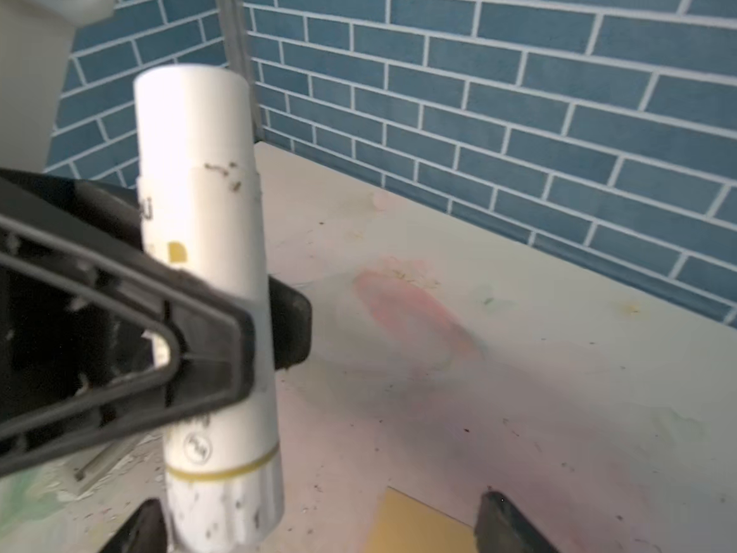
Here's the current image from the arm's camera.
Of the white glue stick @ (199, 138) and pixel (446, 101), the one nearer the lens is the white glue stick @ (199, 138).
Seen from the camera, pixel (9, 241) lies at a depth of 71mm.
The direct distance between pixel (553, 82) and the white glue stick @ (199, 138) works out to 516mm.
Of pixel (660, 107) and pixel (607, 211), the camera is closer to pixel (660, 107).
